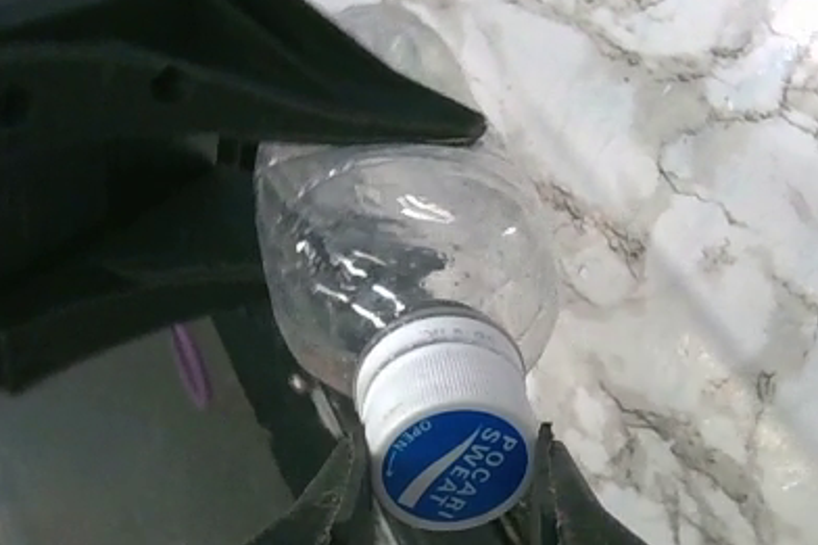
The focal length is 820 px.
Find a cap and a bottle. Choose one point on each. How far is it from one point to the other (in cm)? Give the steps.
Cap: at (439, 387), depth ≈ 13.2 cm
Bottle: at (407, 255), depth ≈ 15.9 cm
Difference across the image ≈ 2.5 cm
Depth difference = 15.9 − 13.2 = 2.7 cm
Total distance = √(difference across the image² + depth difference²) = √(2.5² + 2.7²) = 3.7 cm
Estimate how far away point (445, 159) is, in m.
0.19
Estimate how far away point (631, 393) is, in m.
0.39
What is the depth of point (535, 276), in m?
0.17
